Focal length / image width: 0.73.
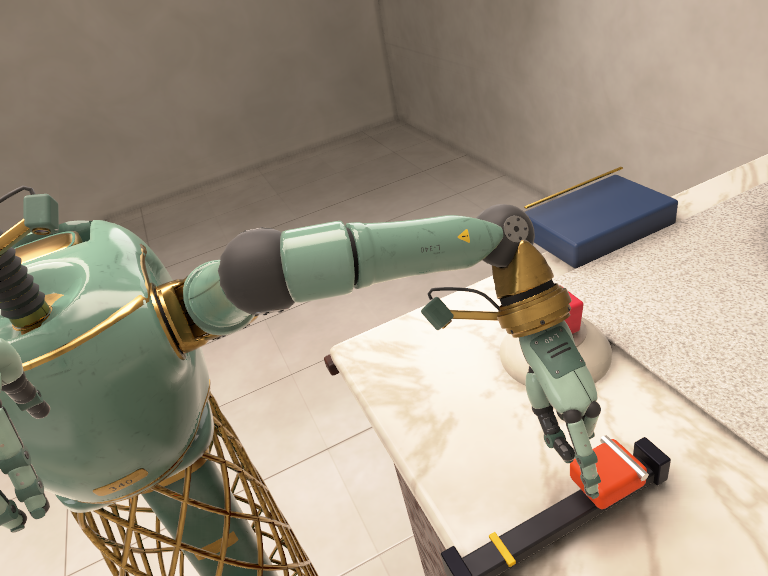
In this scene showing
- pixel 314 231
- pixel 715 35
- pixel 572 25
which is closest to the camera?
pixel 314 231

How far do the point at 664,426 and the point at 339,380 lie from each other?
169.1 centimetres

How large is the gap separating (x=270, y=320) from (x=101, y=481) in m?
2.046

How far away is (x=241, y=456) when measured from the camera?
37.50 inches

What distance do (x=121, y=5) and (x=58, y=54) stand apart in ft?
1.629

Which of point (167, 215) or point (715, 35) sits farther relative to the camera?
point (167, 215)

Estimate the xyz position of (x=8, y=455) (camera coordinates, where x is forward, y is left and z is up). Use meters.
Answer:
(0.338, 0.225, -0.101)

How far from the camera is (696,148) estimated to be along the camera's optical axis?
7.007 ft

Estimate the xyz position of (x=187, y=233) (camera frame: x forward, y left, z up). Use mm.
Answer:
(3629, 1267, 352)

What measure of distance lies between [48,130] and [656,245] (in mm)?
3924

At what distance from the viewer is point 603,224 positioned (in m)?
0.940

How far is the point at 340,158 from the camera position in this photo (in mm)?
4186

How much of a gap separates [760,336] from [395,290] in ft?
6.590

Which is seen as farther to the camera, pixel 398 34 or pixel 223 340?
pixel 398 34

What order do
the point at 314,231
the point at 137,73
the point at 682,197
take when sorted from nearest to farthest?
the point at 314,231 → the point at 682,197 → the point at 137,73

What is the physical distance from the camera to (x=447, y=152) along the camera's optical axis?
3909 millimetres

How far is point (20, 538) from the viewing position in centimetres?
192.2

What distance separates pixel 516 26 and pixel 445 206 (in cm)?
100.1

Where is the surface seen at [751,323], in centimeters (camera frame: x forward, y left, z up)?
(75.2, -49.1, -4.7)

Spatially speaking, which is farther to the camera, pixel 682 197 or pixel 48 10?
pixel 48 10

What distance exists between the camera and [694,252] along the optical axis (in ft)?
2.945

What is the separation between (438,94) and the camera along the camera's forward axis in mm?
3859

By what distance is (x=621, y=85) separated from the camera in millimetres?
2351
